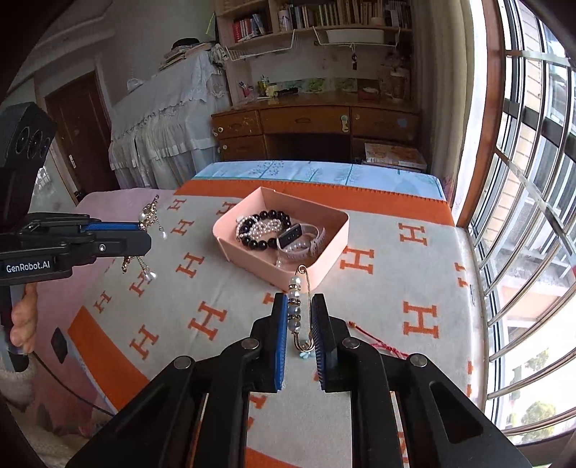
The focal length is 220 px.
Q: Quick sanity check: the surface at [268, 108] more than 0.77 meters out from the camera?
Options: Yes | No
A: Yes
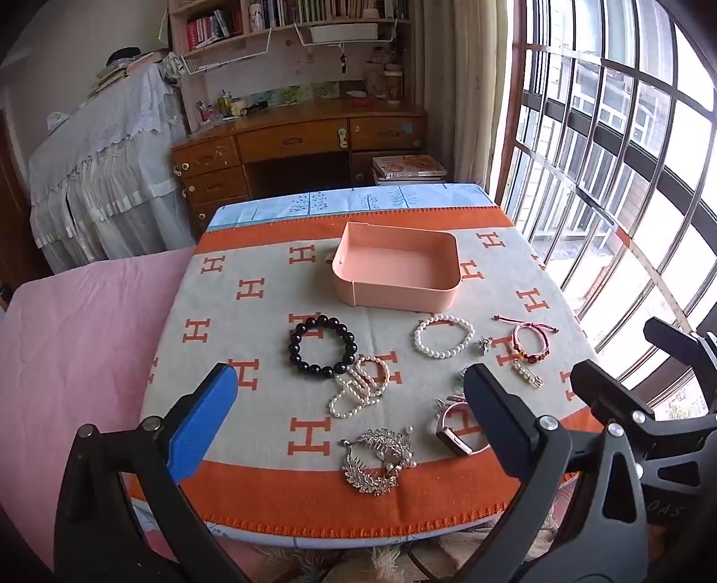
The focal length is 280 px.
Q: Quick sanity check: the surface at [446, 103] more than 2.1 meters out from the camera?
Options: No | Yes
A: No
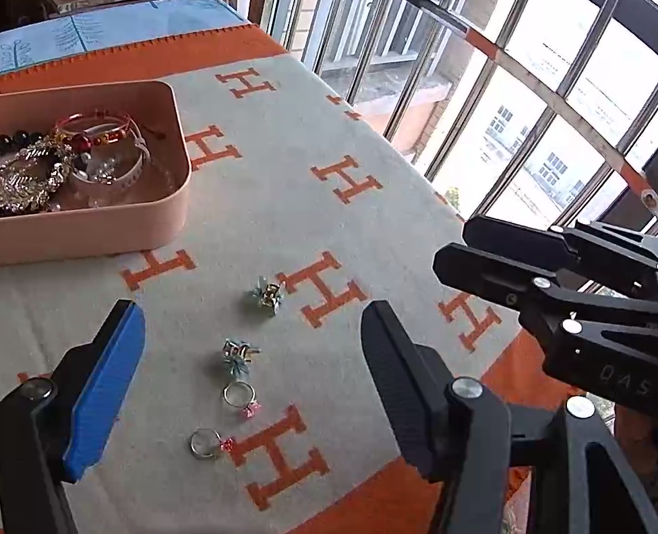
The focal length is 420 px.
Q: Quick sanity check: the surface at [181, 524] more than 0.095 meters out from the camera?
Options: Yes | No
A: Yes
